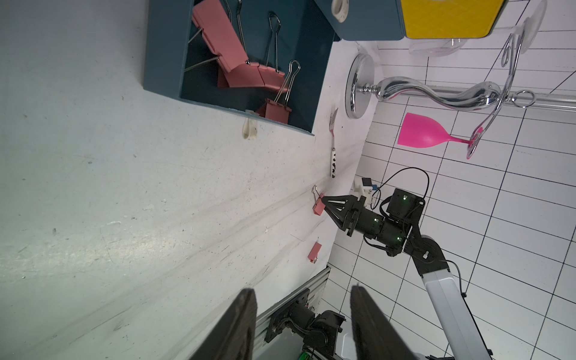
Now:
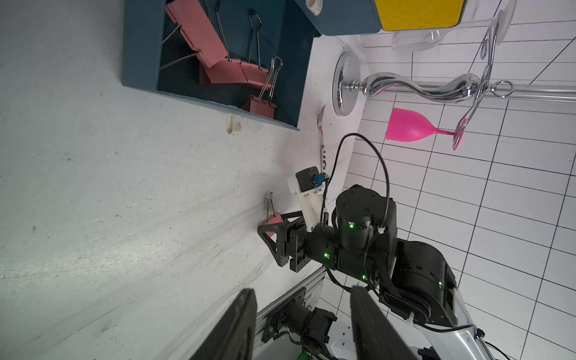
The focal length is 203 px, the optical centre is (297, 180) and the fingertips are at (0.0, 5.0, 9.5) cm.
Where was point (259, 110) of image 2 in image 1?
[274, 113]
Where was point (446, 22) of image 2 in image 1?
[475, 32]
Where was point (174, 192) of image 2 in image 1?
[188, 194]
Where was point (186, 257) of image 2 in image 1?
[196, 259]
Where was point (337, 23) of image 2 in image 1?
[360, 30]
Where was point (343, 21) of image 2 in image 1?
[367, 28]
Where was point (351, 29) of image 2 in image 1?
[373, 36]
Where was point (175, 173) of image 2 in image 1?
[190, 176]
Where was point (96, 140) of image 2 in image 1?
[116, 143]
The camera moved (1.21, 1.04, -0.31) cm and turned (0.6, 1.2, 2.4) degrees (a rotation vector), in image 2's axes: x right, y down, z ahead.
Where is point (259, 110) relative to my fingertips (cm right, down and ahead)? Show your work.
In image 1: (274, 113)
Lens distortion: small
With the camera's turn undone = (274, 113) rotated by (-0.6, -1.2, -2.4) degrees = (267, 116)
Parallax in x = 267 − 259 = 8 px, too small to triangulate
Depth by eye ≈ 27.6 cm
Right of the camera ≈ -5.1 cm
Down from the camera ≈ -9.1 cm
Offset = (right, down, depth) − fingertips = (-5.1, -9.1, 27.6) − (0.0, 5.0, 9.5) = (-5.1, -14.1, 18.1) cm
Between the fingers? no
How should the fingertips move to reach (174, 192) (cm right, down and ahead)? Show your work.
In image 1: (188, 194)
Lens distortion: small
With the camera's turn undone = (188, 194) rotated by (-0.6, -1.2, -2.4) degrees = (183, 201)
Parallax in x = 183 − 174 = 9 px, too small to triangulate
Depth by eye ≈ 22.5 cm
Right of the camera = (x − centre x) × depth ÷ focal length = (174 − 297) × 22.5 ÷ 203 = -13.6 cm
Down from the camera = (y − centre y) × depth ÷ focal length = (192 − 180) × 22.5 ÷ 203 = 1.3 cm
Offset = (right, down, depth) − fingertips = (-13.6, 1.3, 22.5) − (0.0, 5.0, 9.5) = (-13.6, -3.7, 13.0) cm
Between the fingers? no
